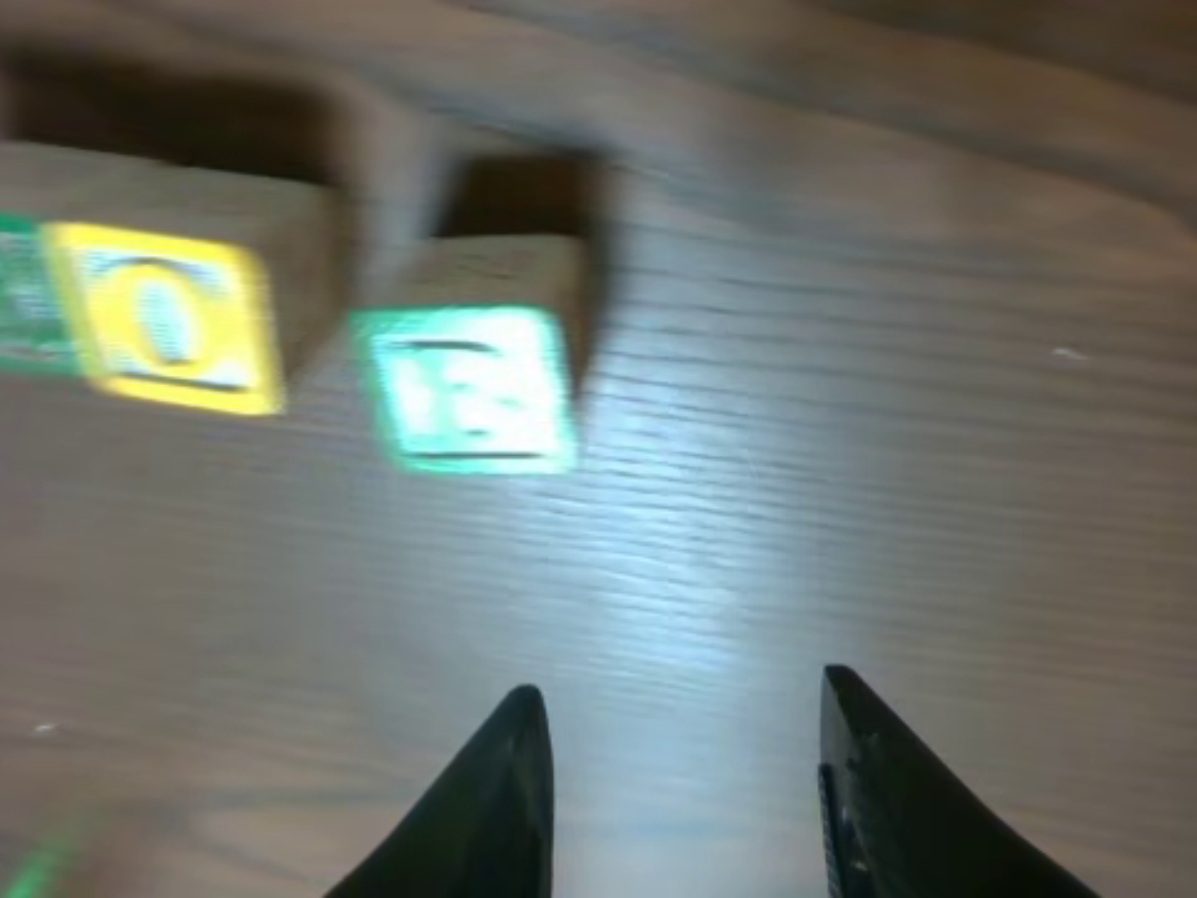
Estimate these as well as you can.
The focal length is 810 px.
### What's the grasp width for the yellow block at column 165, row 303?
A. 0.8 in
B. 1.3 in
B.

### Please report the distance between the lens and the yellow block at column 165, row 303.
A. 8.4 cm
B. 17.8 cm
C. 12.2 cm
C.

